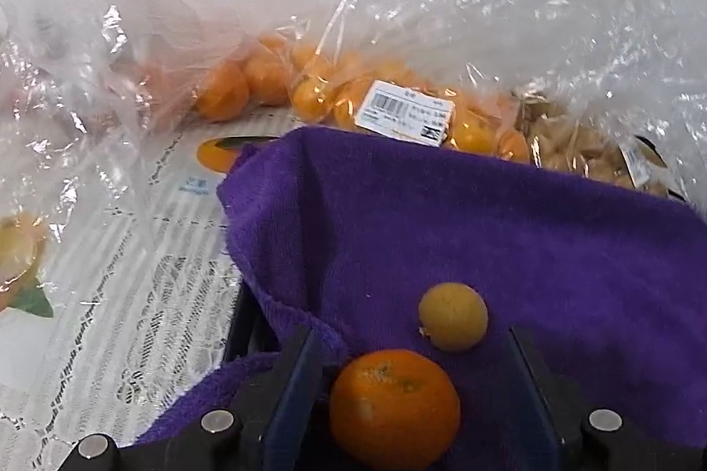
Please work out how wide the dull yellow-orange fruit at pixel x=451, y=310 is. ~0.027 m
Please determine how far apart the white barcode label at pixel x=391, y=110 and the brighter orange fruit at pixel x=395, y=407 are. ~0.203 m
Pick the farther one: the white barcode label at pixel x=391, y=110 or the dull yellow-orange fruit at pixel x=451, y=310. the white barcode label
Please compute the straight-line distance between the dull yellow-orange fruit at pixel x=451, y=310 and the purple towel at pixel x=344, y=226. ~0.072 m
